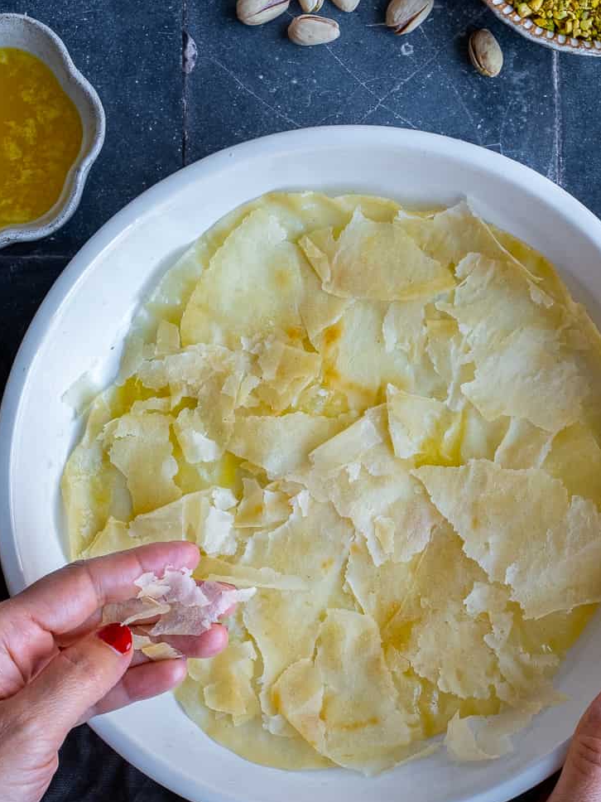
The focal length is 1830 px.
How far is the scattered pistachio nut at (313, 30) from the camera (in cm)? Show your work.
Endpoints: (286, 30), (339, 30)
Actual span ≈ 2.1 cm
Apparent span = 339 - 286 = 53 px
Distance from the camera = focal length * actual span / apparent span = 1830 * 2.1 / 53 = 72.5 cm
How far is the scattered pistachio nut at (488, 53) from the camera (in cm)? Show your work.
Endpoints: (475, 30), (493, 78)
Actual span ≈ 2.1 cm
Apparent span = sqrt((493 - 475)^2 + (78 - 30)^2) = 51 px
Distance from the camera = focal length * actual span / apparent span = 1830 * 2.1 / 51 = 75.4 cm
